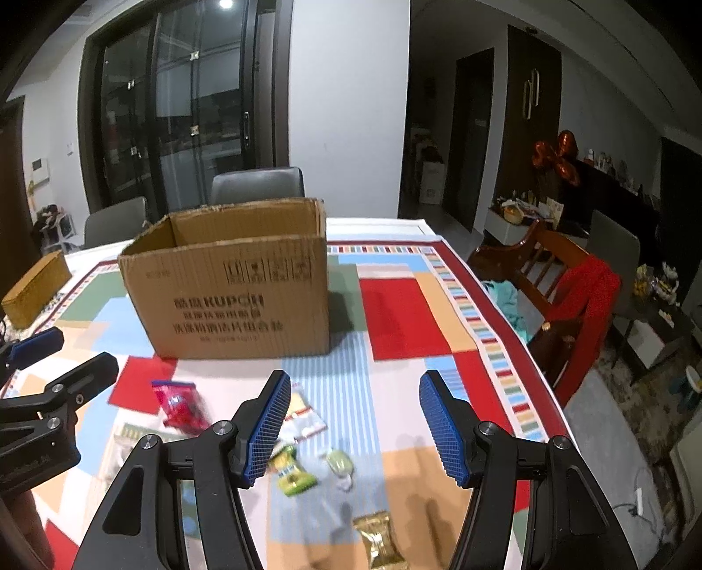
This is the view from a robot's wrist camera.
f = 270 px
The camera sees the green-yellow packet at (292, 472) at a depth of 7.6in.
The camera sees the pale green candy at (340, 463) at a depth of 8.1in.
The camera sees point (516, 288) at a depth of 29.0in.
The camera sees the red bag at (180, 406) at a depth of 8.3in.
The camera sees point (232, 127) at a depth of 46.3in.
The camera sees the white packet at (305, 421) at a depth of 9.5in.
Between point (479, 295) and point (191, 277), the one lying at greater depth is point (479, 295).
